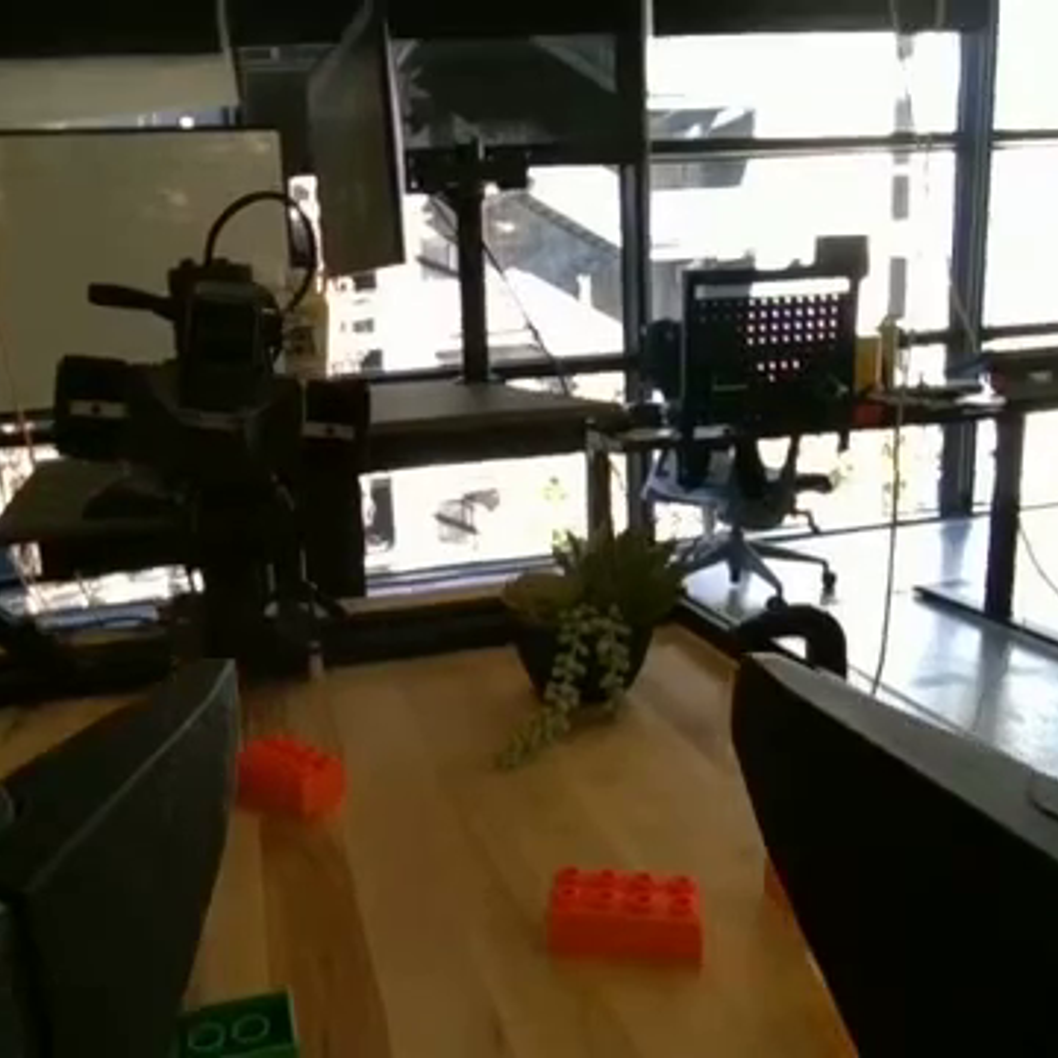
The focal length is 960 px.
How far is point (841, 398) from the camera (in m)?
2.345
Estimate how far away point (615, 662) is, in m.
0.624
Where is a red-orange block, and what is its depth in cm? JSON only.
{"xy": [627, 912], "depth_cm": 40.1}
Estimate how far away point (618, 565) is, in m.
0.649
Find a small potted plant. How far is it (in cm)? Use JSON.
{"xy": [595, 603], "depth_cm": 64.1}
